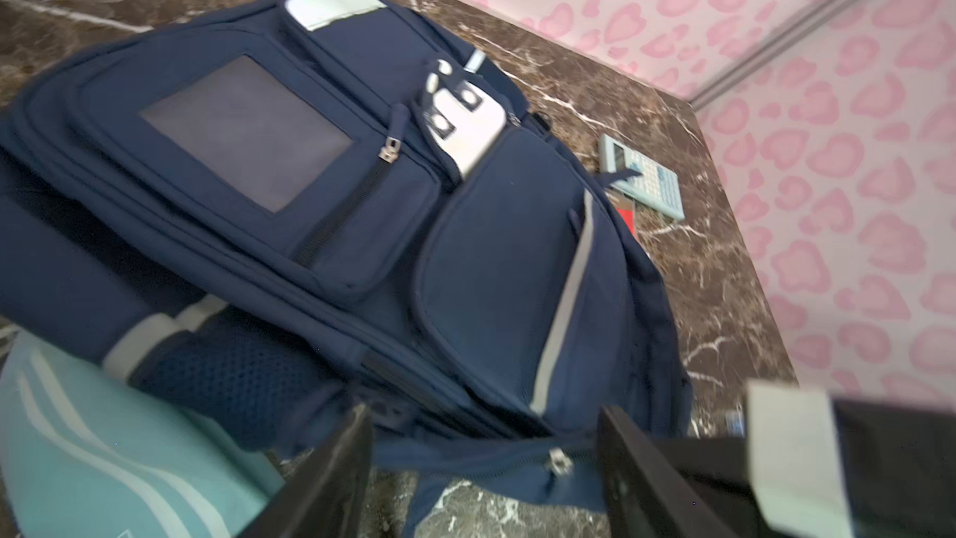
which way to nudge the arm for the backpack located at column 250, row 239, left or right left
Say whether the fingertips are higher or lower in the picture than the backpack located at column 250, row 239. lower
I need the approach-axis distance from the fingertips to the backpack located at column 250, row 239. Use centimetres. 9.3
